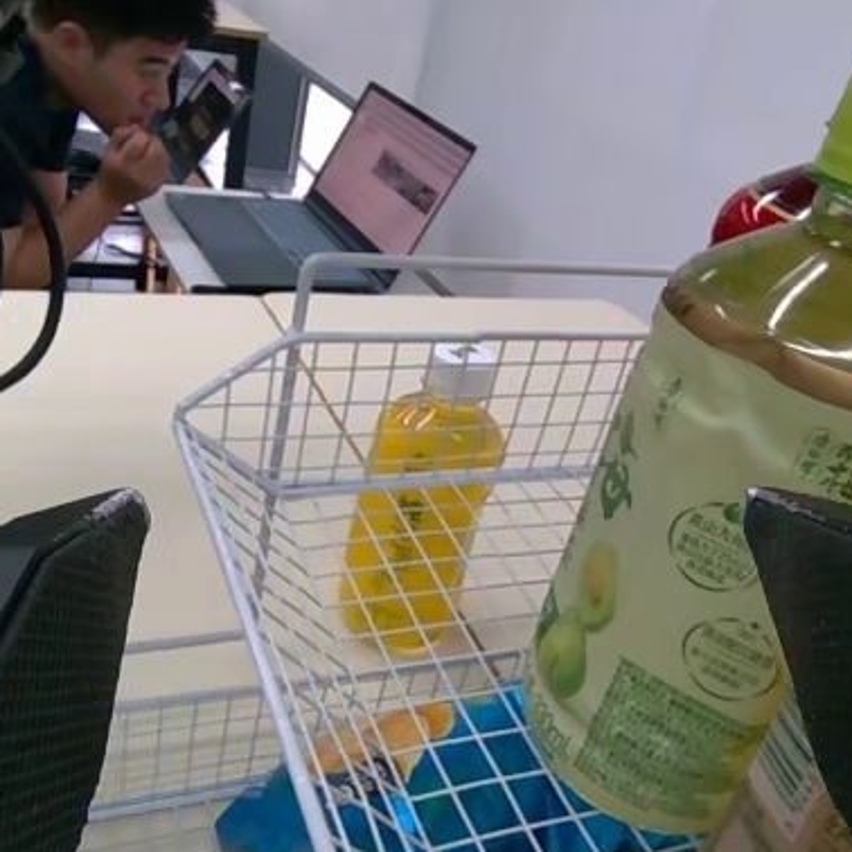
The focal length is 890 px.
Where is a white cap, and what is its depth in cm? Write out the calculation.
Position in the image: (460, 373)
Edge pixels: (429, 365), (493, 378)
Apparent size = sqrt((493 - 429)^2 + (378 - 365)^2) = 65 px
Real size ≈ 3.0 cm
Distance = focal length * real size / apparent size = 890 * 3.0 / 65 = 41.1 cm
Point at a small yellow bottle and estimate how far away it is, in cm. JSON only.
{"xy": [402, 560], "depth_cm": 42.5}
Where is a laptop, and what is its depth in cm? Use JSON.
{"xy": [415, 176], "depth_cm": 120.8}
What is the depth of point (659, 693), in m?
0.19
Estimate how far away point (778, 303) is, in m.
0.16
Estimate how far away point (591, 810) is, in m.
0.26
